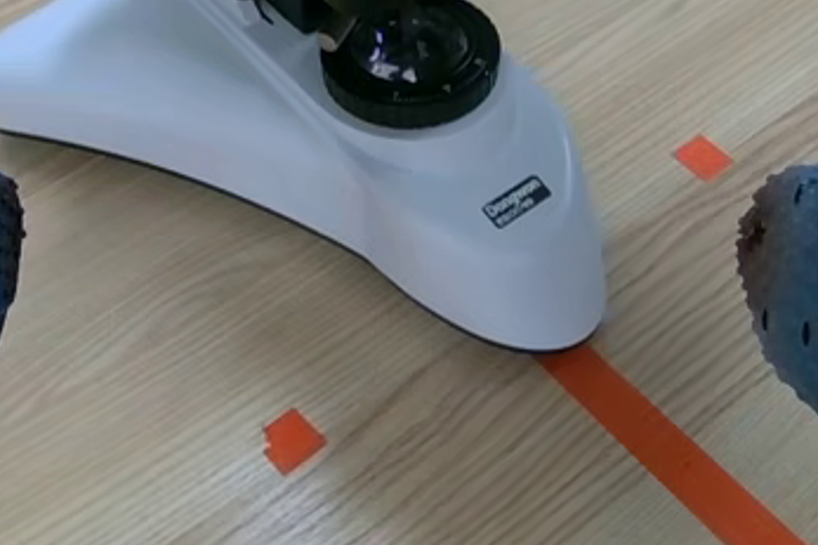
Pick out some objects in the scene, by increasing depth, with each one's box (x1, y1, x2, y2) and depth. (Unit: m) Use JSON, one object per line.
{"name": "orange tape", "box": [264, 408, 325, 474], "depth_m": 0.333}
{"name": "orange tape", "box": [674, 137, 733, 182], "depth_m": 0.397}

